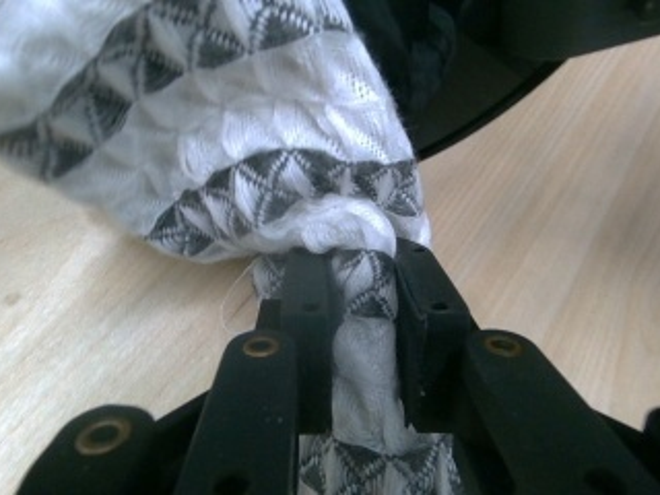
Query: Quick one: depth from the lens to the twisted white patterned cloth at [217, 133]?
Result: 0.071 meters
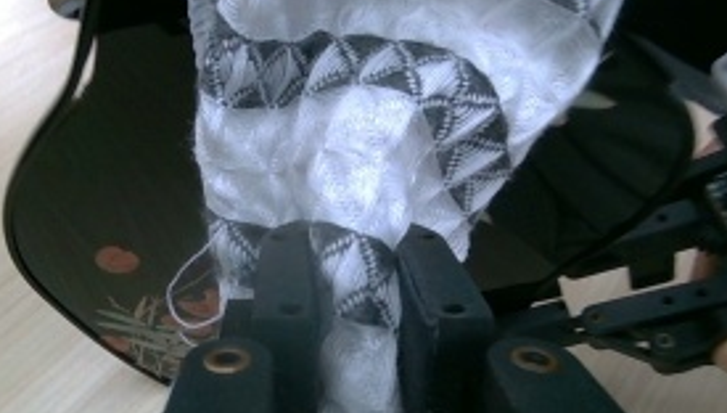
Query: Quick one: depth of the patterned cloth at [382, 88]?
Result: 0.095 meters
